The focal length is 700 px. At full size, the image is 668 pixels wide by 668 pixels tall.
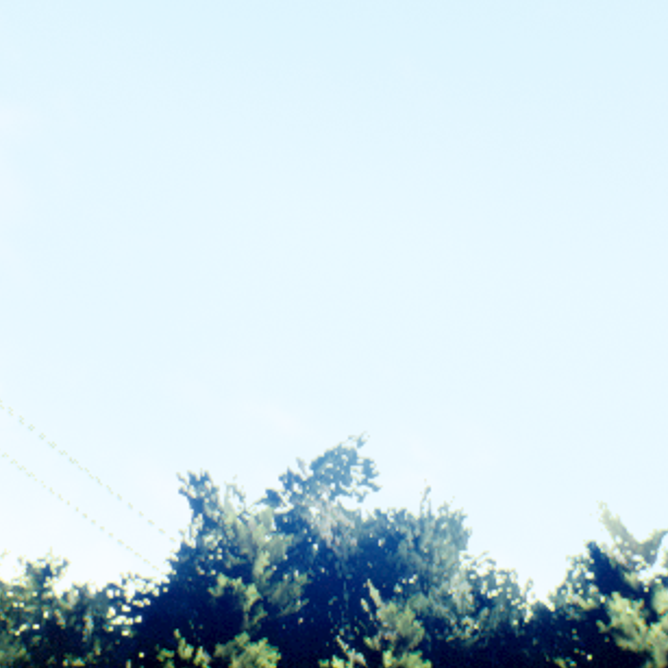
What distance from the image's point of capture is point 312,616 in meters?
20.5

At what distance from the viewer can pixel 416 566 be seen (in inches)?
737

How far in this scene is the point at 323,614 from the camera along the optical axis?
62.0 ft

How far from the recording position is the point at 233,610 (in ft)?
51.2

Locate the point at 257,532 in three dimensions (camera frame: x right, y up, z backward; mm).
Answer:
(-1720, -4379, -16838)

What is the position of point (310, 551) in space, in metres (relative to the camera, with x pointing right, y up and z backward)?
(-0.65, -6.01, -21.07)

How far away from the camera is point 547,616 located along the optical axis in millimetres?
11992

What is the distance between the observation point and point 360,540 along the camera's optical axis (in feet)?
63.7

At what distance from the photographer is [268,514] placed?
17.4 metres

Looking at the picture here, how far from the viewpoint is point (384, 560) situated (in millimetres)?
19032

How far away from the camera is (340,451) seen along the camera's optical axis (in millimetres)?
21237
